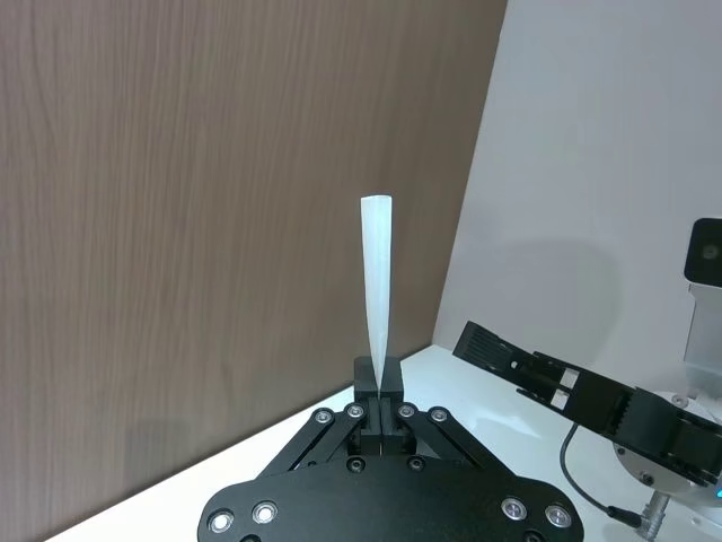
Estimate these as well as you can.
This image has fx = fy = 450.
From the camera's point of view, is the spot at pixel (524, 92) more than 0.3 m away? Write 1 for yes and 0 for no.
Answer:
1
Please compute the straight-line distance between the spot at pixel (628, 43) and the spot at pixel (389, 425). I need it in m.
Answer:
The Euclidean distance from the spot at pixel (628, 43) to the spot at pixel (389, 425) measures 0.705 m.
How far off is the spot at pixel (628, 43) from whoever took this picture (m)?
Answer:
As far as I can tell, the spot at pixel (628, 43) is 0.621 m from the camera.
